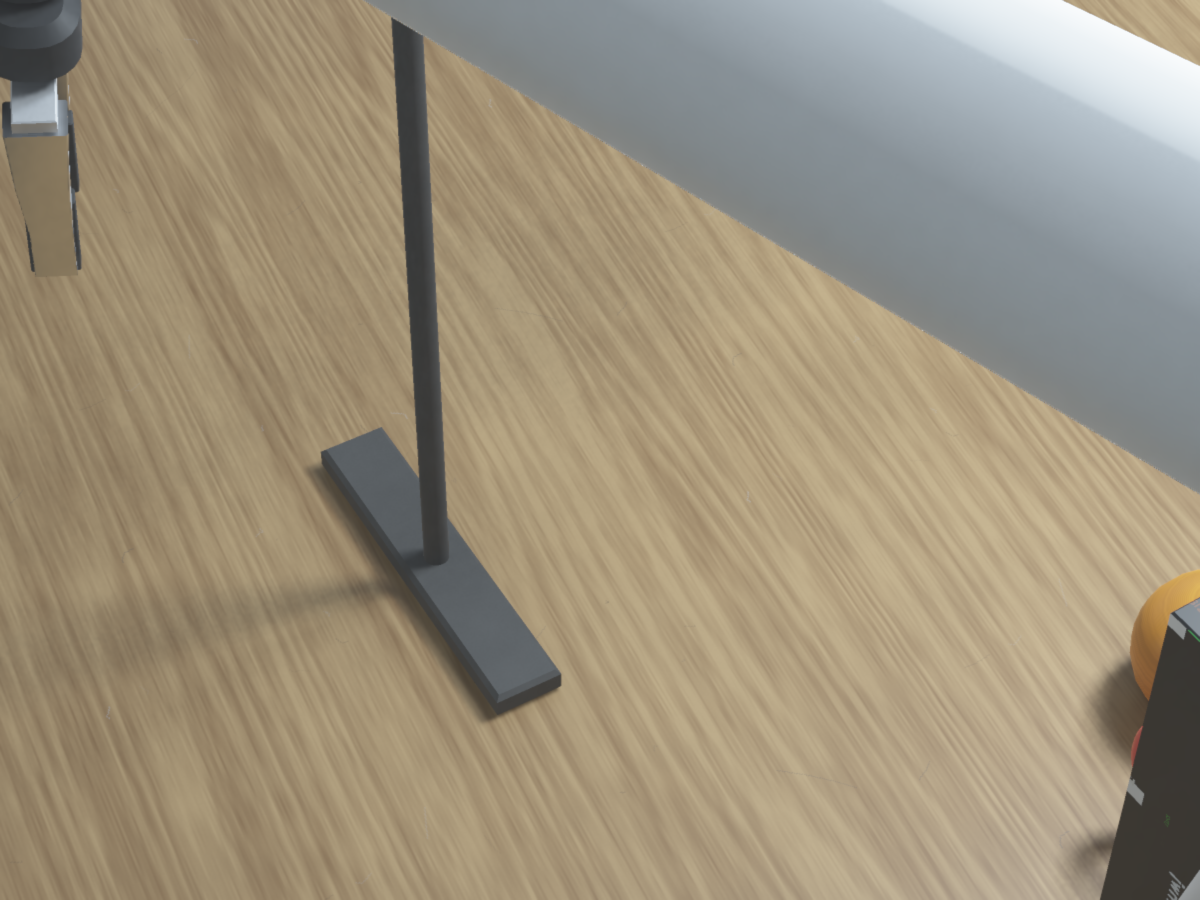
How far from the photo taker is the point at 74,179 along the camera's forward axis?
1032 mm

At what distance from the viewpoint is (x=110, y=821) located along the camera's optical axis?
3.583ft

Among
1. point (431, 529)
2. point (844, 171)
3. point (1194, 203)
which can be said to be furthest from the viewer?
point (431, 529)

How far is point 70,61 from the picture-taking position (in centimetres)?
91.3

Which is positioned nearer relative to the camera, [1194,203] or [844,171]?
[1194,203]

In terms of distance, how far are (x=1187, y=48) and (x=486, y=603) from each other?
51.8cm

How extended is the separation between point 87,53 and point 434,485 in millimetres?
407

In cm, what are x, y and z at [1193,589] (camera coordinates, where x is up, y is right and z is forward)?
(-5.5, 23.5, 110.0)

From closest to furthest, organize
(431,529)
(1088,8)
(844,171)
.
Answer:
(844,171) → (431,529) → (1088,8)

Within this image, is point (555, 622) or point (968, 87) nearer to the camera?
point (968, 87)

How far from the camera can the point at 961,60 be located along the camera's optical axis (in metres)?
0.55

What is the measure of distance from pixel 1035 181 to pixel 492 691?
0.63 metres

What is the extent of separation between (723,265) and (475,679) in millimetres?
275

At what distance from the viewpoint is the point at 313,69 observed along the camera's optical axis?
1408 mm

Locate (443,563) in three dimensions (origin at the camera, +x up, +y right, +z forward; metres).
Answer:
(-0.048, -0.066, 1.168)

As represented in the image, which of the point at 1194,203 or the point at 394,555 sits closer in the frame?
the point at 1194,203

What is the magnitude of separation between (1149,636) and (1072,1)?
467 mm

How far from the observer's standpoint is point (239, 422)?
1240 millimetres

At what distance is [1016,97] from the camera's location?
0.54 metres

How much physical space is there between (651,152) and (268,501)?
2.061 feet

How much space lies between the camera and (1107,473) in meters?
1.22

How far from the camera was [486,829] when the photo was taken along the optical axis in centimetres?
109.1

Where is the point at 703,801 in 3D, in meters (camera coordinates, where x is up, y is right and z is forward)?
(-0.139, 0.041, 1.101)
